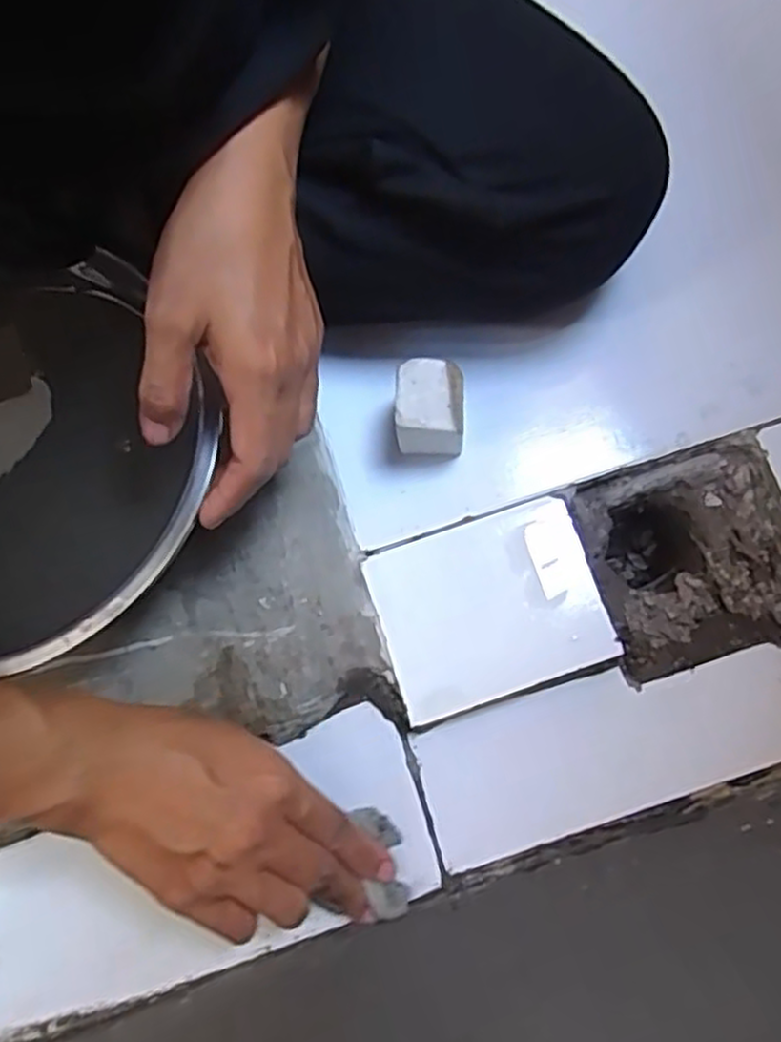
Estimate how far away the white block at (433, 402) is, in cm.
41.3
